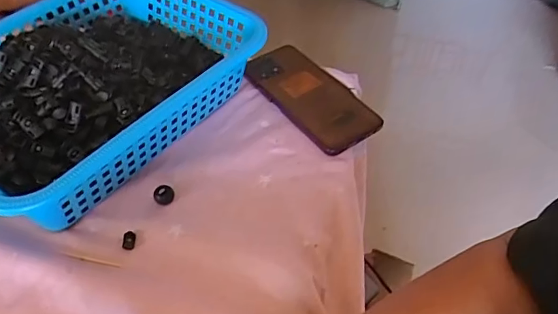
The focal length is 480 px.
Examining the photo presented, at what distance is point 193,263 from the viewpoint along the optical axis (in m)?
0.387

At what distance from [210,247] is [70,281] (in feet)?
0.357

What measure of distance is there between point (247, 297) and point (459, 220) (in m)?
2.048

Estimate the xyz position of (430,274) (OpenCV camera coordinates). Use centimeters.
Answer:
(10.8, 8.3, 34.2)

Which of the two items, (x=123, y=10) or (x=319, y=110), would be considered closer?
(x=319, y=110)

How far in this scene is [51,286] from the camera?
14.40 inches

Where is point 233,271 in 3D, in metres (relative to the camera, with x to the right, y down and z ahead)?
(-0.036, 0.091, 0.381)

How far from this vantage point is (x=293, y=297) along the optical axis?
1.225 ft

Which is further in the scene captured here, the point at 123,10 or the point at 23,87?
the point at 123,10

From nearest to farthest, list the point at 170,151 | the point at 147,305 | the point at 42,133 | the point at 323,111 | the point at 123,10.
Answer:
the point at 147,305
the point at 42,133
the point at 170,151
the point at 323,111
the point at 123,10

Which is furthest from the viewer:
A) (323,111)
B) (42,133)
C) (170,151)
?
(323,111)

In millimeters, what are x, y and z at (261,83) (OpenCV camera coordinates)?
(-20, -81, 533)

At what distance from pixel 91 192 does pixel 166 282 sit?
0.324ft

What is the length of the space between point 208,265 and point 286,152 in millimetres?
143

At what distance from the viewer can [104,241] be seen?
0.402m

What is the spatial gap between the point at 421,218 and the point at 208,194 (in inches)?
76.12

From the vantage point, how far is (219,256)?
389 mm

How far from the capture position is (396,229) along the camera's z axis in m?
2.190

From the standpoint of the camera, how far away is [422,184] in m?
2.147

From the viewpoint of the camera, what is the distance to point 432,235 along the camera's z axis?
2.225 metres

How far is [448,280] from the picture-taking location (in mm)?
332

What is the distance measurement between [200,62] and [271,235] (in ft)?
0.701

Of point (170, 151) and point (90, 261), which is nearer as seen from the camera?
point (90, 261)
